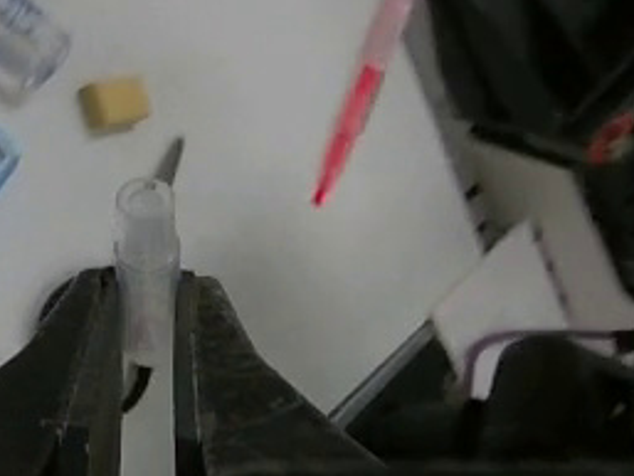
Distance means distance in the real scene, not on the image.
Please determine how far apart point column 386, row 403 and point column 235, row 201 are.
161 millimetres.
What distance separates point column 430, row 233 from the camera?
703 millimetres.
In terms of distance from the camera, does point column 509, row 186 exceed point column 386, row 403?
Yes.
depth from camera for point column 198, row 294
129 millimetres.
Point column 312, row 341 — depth?
562 millimetres.
Estimate how far from the lens point column 220, row 213 is.
523 millimetres.
Checking: how far is point column 430, row 233 from point column 509, row 186?
150 millimetres.
What's the spatial distance between point column 220, row 213 and point column 198, row 294?
396 millimetres.
